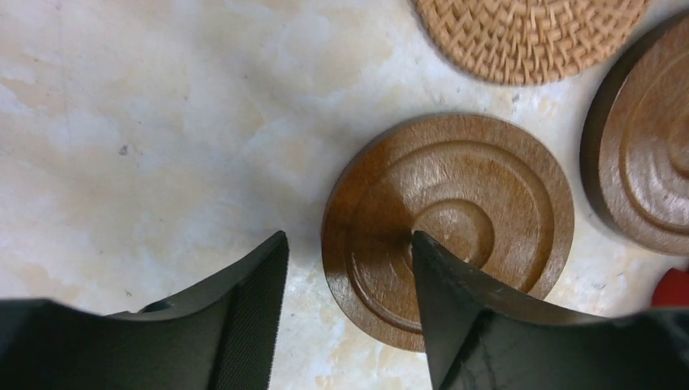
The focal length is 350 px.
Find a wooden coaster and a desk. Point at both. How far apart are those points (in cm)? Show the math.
Wooden coaster: at (480, 204), depth ≈ 14.9 cm
Desk: at (162, 122), depth ≈ 13.5 cm
Offset across the image ≈ 13.2 cm
Depth offset = 14.9 - 13.5 = 1.4 cm
Straight-line distance = √(offset across the image² + depth offset²) = √(13.2² + 1.4²) = 13.3 cm
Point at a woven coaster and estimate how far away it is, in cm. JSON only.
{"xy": [529, 33], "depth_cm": 13.4}
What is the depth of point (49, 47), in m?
0.125
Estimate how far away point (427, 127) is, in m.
0.136
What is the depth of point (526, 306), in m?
0.072
